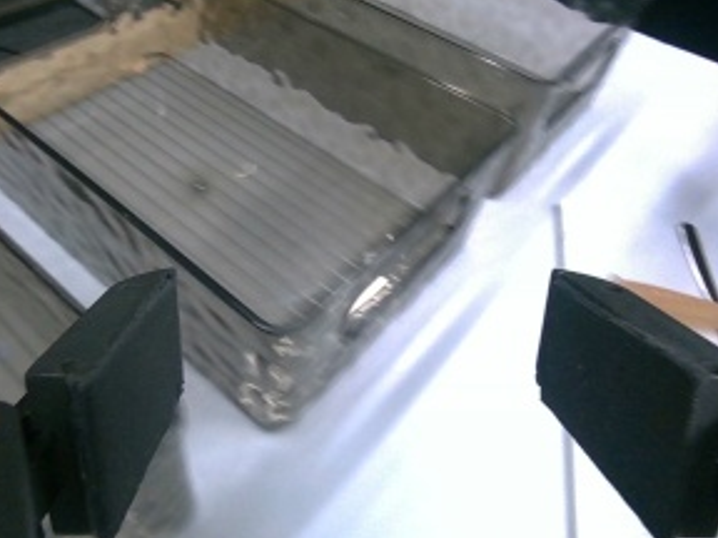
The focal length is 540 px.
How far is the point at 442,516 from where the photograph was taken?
8.07 inches

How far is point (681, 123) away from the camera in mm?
399

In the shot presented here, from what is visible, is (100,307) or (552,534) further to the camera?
(552,534)

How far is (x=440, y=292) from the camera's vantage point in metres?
0.271

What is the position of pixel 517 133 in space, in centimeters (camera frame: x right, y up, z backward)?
(6.6, 5.7, -23.3)

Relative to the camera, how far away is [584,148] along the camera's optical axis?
1.204 ft

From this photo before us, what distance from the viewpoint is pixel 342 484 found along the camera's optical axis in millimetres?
206

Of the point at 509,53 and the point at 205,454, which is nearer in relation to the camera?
the point at 205,454

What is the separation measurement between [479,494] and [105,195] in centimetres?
17.8

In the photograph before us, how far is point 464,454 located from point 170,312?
0.542 ft

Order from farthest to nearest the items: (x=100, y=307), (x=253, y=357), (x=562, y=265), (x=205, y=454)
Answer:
1. (x=562, y=265)
2. (x=205, y=454)
3. (x=253, y=357)
4. (x=100, y=307)

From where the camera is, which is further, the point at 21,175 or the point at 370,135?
the point at 370,135

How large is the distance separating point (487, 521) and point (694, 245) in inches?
8.28

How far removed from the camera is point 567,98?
1.055ft

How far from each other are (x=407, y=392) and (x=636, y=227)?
0.181 metres

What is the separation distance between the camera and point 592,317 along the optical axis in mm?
87

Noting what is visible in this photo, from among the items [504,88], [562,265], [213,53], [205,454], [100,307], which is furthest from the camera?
[213,53]

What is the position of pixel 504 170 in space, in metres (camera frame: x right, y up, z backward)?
(0.079, 0.054, -0.306)

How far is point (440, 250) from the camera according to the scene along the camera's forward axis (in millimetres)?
250

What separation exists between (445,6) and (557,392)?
1.329 ft

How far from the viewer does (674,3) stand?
0.810m

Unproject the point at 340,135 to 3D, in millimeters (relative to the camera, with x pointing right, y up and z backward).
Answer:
(-11, 77, -313)

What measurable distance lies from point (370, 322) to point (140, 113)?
20.9cm
